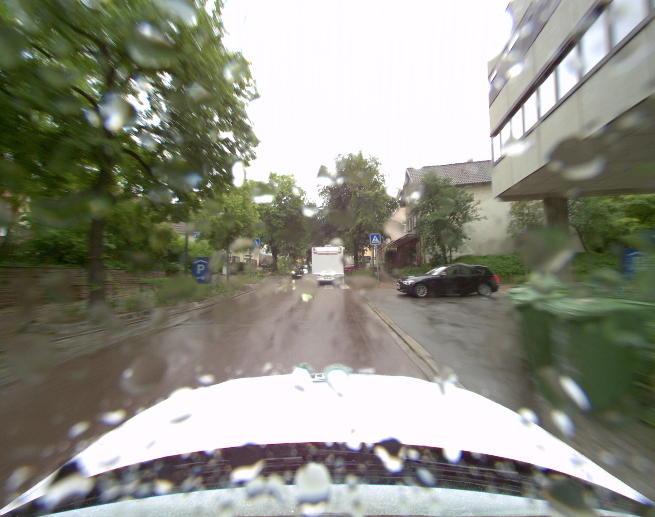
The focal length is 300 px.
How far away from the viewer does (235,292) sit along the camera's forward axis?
1506 cm

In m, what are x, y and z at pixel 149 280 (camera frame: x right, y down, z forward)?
(-10.04, 1.25, 16.52)

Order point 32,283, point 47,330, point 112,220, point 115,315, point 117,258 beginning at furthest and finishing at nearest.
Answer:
point 117,258
point 112,220
point 32,283
point 115,315
point 47,330

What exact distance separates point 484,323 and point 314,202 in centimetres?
2565

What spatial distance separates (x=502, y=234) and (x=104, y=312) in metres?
27.4

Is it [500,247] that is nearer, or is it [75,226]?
[75,226]

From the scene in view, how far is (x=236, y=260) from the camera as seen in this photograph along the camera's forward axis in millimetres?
48057

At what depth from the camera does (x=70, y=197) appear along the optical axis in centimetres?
917

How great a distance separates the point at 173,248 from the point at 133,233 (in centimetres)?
533

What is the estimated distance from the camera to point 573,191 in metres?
16.2

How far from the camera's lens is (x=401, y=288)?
43.9 feet

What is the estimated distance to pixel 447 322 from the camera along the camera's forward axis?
23.3ft

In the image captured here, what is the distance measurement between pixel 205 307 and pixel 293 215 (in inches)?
1064

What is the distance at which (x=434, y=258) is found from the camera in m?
23.5

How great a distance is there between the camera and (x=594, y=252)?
2547 cm

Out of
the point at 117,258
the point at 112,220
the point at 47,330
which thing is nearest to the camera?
the point at 47,330

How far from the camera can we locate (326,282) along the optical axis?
20.4 metres

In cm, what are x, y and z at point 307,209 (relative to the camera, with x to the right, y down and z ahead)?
(-208, -493, 3072)

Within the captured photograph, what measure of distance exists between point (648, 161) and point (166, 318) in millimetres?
18629

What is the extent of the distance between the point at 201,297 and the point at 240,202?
6066 millimetres

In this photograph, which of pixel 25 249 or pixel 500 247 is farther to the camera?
pixel 500 247

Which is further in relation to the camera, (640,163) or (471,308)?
(640,163)

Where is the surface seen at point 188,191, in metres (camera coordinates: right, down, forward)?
(-5.26, -2.49, 11.18)
